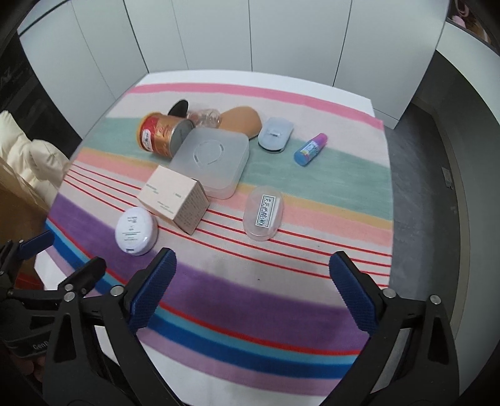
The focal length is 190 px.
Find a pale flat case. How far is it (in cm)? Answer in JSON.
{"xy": [276, 134], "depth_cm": 24.1}
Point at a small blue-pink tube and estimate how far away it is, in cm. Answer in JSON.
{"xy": [310, 149], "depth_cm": 22.0}
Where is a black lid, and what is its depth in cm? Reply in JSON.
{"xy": [179, 108], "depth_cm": 25.0}
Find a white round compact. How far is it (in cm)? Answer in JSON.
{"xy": [136, 231], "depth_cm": 18.3}
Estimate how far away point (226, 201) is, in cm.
21.4
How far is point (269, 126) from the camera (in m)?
0.25
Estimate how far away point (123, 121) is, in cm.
29.5
